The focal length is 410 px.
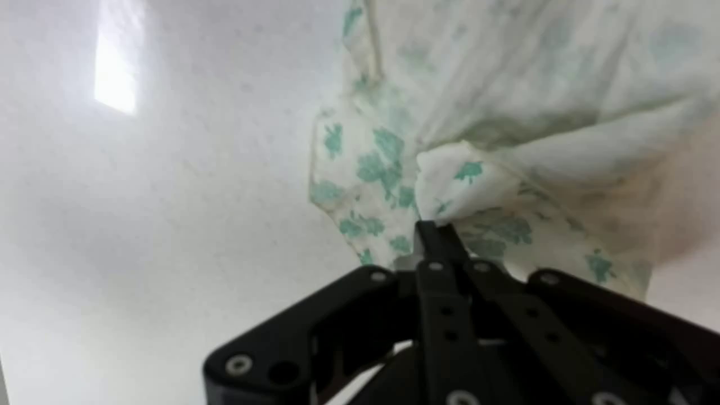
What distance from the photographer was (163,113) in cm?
20.8

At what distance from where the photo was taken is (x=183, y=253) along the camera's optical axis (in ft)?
0.887

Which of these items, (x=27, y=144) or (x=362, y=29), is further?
(x=27, y=144)

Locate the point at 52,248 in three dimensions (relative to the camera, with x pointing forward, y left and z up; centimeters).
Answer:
(28.6, 21.5, -3.0)

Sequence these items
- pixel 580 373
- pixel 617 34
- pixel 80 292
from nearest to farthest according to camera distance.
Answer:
pixel 580 373 < pixel 617 34 < pixel 80 292

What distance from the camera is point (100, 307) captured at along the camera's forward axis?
32.3cm

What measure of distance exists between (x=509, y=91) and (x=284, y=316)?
0.122m

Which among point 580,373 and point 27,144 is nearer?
point 580,373

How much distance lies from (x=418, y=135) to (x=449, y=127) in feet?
0.046

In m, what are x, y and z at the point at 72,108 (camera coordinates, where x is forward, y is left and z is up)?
(0.215, 0.151, 0.050)

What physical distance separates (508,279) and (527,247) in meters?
0.049

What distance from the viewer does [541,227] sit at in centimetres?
16.8

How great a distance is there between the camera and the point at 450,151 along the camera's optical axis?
0.515 ft

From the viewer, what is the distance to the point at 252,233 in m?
0.249

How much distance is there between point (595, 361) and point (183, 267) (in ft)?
0.849

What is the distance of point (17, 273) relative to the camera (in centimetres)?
30.9

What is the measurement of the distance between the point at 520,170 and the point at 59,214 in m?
0.276

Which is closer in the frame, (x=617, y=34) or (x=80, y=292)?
(x=617, y=34)

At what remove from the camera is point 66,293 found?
0.316 meters

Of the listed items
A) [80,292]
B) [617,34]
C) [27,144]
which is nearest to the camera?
[617,34]

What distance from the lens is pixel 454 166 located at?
156mm

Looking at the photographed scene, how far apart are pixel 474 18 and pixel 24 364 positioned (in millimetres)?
494

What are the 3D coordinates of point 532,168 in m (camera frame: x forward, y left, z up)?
(0.160, -0.066, 0.014)
